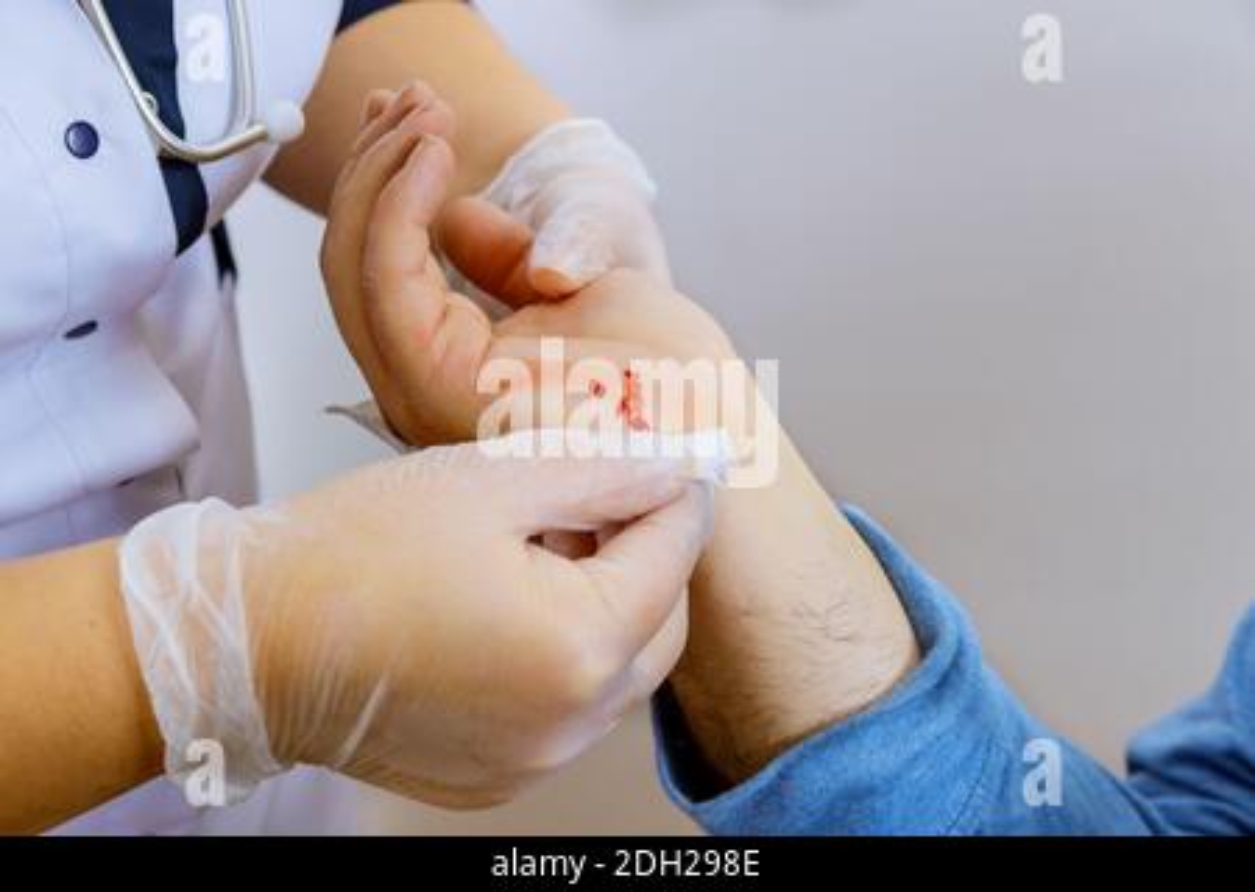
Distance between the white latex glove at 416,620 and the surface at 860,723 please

193 mm

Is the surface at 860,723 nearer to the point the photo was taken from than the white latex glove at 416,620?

no

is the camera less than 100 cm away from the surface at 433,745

yes

